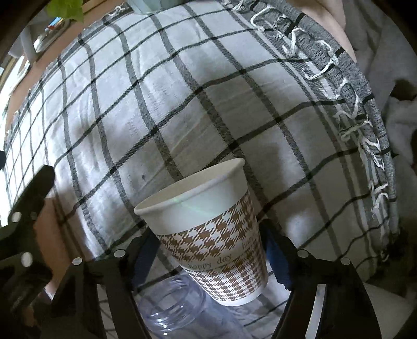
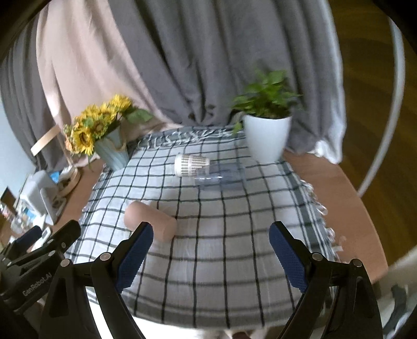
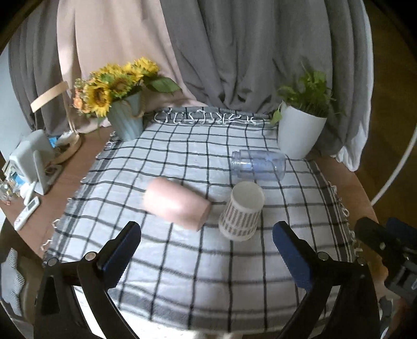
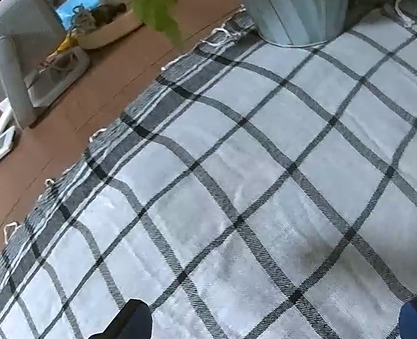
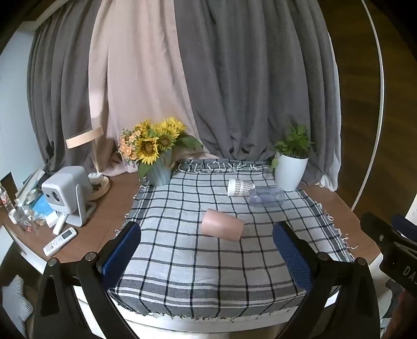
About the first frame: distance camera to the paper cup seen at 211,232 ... 72mm
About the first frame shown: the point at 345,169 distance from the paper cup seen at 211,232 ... 166mm
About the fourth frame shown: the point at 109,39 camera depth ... 426mm
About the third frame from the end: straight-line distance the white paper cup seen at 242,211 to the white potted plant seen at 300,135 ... 298mm
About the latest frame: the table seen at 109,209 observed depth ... 523mm
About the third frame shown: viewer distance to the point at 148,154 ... 441mm
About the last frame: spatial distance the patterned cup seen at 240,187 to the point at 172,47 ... 661mm
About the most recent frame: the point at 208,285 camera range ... 295mm
